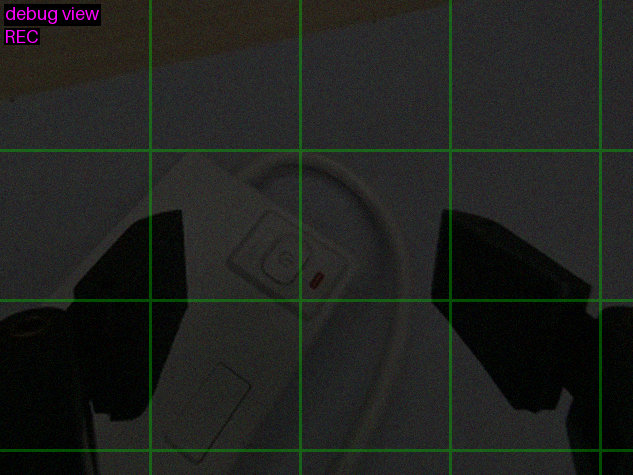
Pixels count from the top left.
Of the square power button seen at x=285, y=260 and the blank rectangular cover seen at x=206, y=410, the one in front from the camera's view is the blank rectangular cover.
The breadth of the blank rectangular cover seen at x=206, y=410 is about 1.3 centimeters.
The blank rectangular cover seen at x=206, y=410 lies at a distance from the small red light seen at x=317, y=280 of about 5.9 centimeters.
